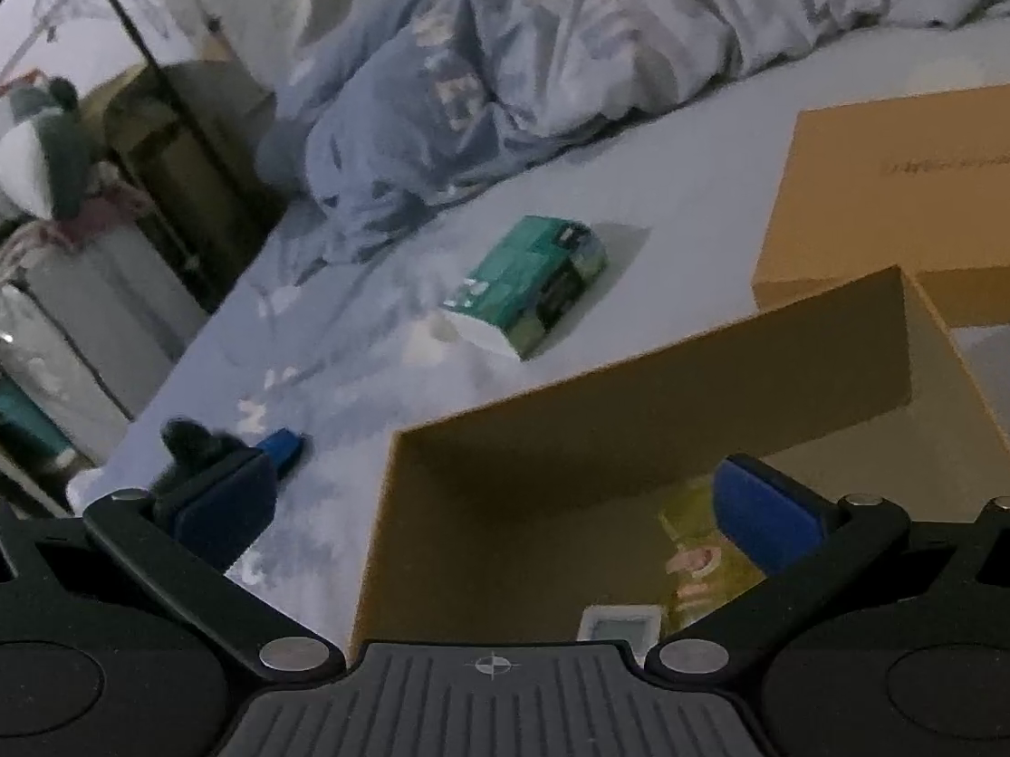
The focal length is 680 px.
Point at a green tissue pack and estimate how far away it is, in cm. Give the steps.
Pixel: (545, 264)
Opposite edges: (474, 342), (581, 224)
Size in pixels = √((581 - 474)² + (342 - 224)²) = 159 px
Physical size ≈ 13.3 cm
Depth = focal length × physical size / size in pixels = 680 × 13.3 / 159 = 56.9 cm
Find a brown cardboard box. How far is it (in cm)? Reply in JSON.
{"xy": [1008, 195], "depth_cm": 34.2}
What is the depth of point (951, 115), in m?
0.430
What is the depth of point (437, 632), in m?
0.312
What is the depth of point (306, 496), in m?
0.540
